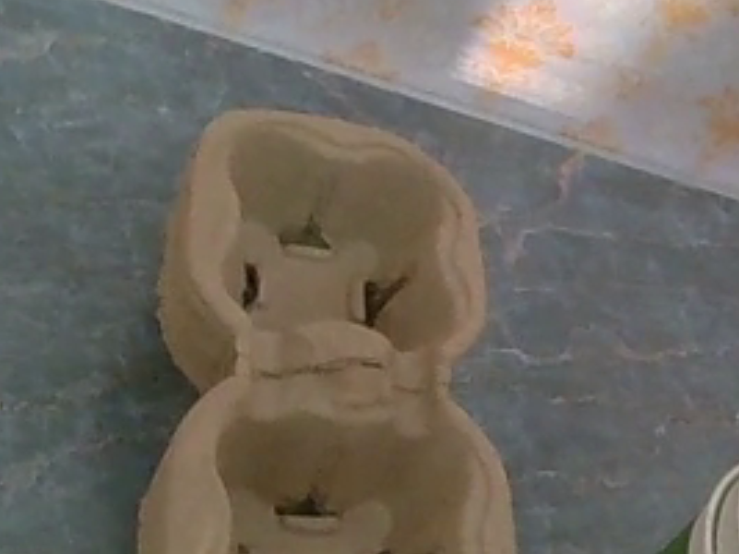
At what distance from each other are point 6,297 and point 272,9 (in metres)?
0.21

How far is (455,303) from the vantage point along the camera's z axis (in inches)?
15.25

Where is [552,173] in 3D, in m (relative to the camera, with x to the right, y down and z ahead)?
(0.097, -0.055, 0.570)

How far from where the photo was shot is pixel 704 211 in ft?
1.97

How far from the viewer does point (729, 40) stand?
1.850 feet

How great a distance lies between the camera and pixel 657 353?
1.707 feet

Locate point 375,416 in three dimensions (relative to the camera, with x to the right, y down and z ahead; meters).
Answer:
(0.003, 0.044, 0.350)

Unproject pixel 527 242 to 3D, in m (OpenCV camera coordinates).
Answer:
(0.079, -0.017, 0.534)

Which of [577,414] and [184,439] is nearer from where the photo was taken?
[184,439]

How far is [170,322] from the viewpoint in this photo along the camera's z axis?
376 mm

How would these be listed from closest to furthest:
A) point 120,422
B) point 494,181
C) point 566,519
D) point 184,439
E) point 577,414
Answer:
1. point 184,439
2. point 120,422
3. point 566,519
4. point 577,414
5. point 494,181

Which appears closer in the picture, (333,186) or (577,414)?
(333,186)

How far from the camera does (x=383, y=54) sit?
1.887ft

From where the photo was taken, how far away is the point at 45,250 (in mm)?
436

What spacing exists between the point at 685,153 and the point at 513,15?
14.6cm

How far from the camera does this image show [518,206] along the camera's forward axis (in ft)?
1.79

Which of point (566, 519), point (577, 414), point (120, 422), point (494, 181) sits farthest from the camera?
point (494, 181)

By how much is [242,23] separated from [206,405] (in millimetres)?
287

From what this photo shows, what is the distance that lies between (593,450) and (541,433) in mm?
25

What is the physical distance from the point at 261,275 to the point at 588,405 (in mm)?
166

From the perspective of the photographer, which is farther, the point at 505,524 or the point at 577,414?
the point at 577,414

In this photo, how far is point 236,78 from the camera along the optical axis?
0.53m

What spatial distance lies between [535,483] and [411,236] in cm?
11.9
